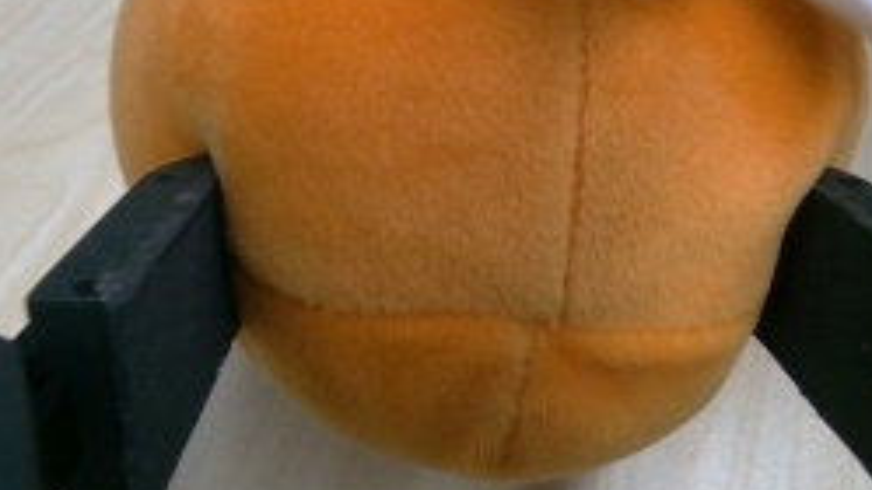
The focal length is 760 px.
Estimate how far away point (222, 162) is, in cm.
8.0
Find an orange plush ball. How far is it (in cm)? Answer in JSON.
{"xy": [509, 162], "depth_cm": 7.0}
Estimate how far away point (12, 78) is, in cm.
22.2
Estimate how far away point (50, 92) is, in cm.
21.9
